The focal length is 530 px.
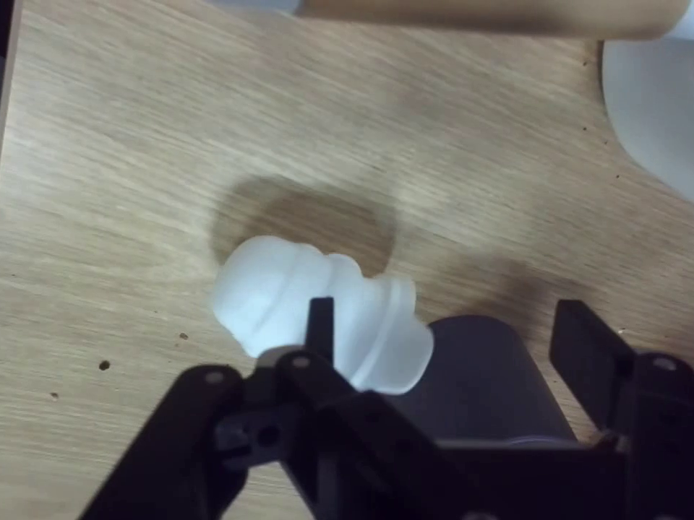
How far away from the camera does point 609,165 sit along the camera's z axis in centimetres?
25.4

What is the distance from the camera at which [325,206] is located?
0.792ft

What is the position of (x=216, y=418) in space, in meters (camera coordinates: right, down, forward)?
(-0.025, 0.030, 0.101)

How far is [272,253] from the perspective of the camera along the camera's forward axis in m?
0.209

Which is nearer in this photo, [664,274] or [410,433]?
[410,433]

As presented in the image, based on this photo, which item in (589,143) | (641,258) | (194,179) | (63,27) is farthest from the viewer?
(641,258)

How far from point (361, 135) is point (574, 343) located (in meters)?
0.122

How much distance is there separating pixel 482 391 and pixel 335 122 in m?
0.136

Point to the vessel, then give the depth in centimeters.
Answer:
(474, 375), 25.0 centimeters

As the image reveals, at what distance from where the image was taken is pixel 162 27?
191 mm

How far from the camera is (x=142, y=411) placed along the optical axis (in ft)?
0.976

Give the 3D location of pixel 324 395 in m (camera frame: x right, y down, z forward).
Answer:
(-0.005, 0.027, 0.105)

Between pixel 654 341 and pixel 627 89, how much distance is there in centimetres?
20.6

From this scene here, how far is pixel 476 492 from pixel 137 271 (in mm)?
207

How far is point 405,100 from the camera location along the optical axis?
0.219 m

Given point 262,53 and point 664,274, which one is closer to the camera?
point 262,53

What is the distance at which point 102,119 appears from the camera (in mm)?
205

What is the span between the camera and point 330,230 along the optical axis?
0.249 meters
